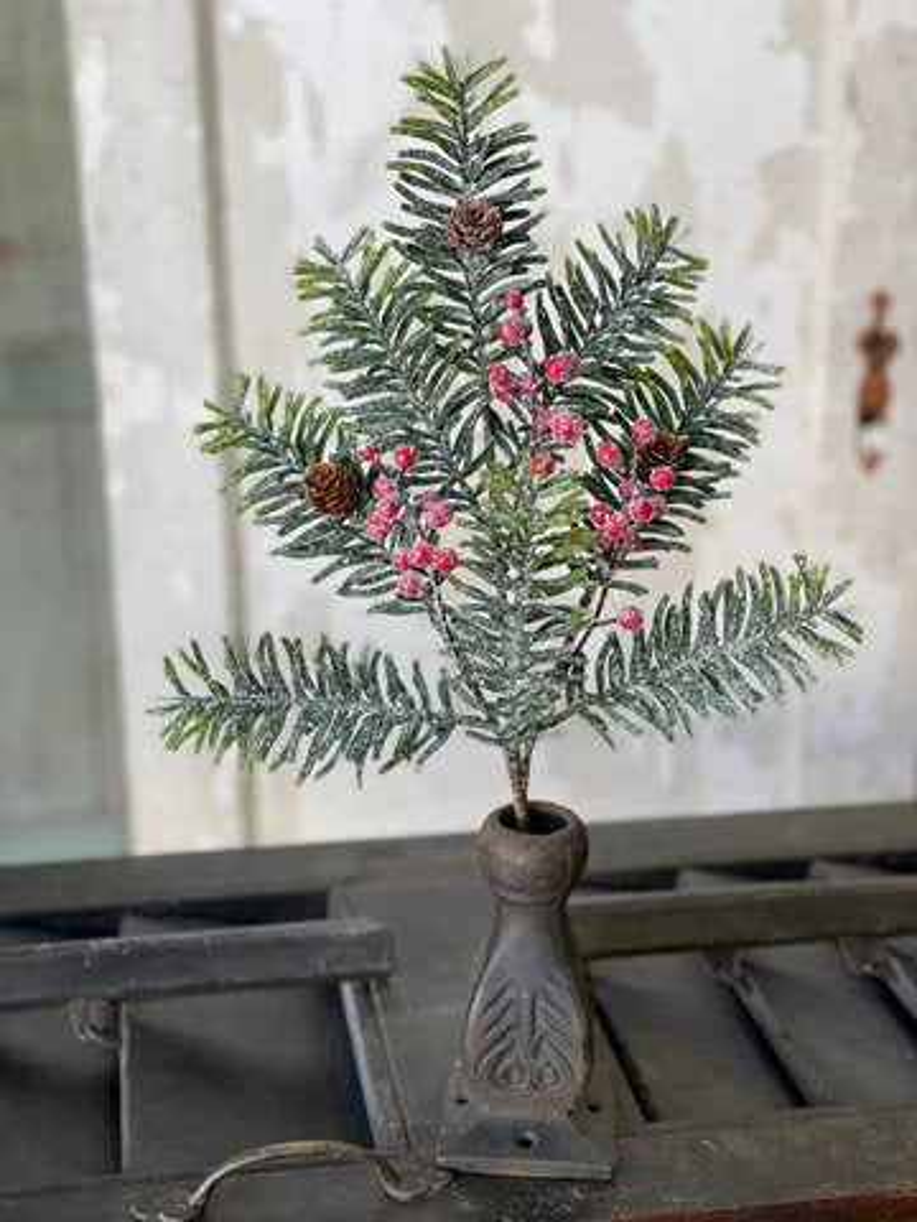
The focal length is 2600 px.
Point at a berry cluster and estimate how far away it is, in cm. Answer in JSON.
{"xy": [630, 505], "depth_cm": 92.8}
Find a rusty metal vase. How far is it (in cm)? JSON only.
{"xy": [528, 1017], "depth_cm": 97.1}
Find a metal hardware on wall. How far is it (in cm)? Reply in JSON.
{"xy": [874, 383], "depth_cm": 150.3}
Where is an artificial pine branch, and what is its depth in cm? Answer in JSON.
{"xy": [503, 467], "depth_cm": 90.8}
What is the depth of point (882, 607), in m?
1.565
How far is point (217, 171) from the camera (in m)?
1.432
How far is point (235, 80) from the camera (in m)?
1.416
